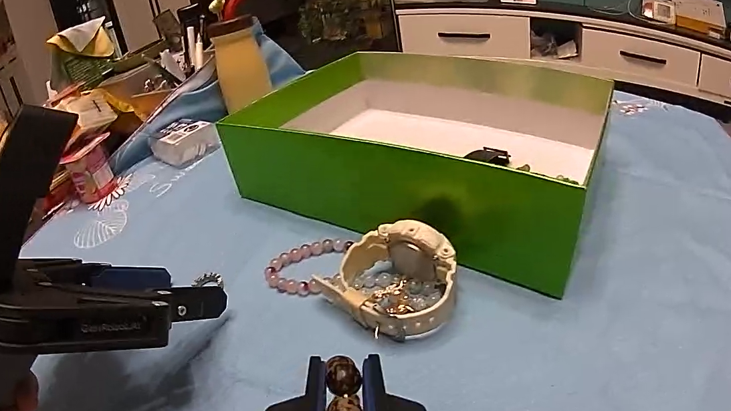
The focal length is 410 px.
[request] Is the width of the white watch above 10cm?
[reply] no
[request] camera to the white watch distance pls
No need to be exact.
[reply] 22cm
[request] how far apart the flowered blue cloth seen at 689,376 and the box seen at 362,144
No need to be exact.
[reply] 23cm
